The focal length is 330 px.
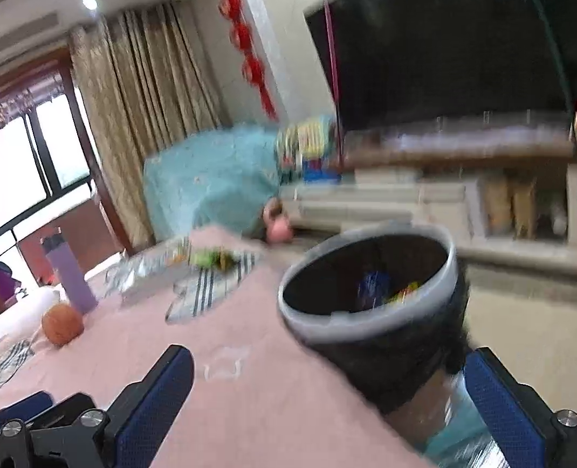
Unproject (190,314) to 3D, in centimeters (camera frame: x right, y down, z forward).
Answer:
(-14.7, 11.6, 46.5)

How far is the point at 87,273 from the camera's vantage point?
3.503 metres

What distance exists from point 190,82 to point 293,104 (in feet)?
3.884

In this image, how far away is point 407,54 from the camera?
1.122 metres

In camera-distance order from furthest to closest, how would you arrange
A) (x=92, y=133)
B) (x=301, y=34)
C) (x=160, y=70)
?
1. (x=160, y=70)
2. (x=92, y=133)
3. (x=301, y=34)

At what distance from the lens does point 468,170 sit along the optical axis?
1118 millimetres

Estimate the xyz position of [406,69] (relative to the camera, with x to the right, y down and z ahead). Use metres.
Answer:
(0.456, -0.675, 1.161)

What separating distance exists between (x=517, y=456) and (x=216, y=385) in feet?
0.941

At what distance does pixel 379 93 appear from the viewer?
133.0cm

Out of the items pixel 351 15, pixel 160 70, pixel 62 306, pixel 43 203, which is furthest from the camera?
pixel 43 203

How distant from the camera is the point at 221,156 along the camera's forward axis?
2.048 m

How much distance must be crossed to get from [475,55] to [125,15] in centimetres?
272.0

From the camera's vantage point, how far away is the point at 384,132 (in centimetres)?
141.4

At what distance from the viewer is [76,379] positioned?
15.49 inches

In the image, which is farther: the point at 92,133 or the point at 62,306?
the point at 92,133

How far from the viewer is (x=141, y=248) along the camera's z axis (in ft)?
8.342

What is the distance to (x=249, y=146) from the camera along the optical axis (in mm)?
2012

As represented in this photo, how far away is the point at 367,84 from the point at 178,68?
75.79 inches

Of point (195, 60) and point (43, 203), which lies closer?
point (195, 60)

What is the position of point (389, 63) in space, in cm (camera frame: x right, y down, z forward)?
(39.8, -71.9, 121.1)

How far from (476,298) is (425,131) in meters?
0.707

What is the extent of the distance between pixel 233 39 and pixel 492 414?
2.367m

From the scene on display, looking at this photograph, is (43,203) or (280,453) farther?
(43,203)
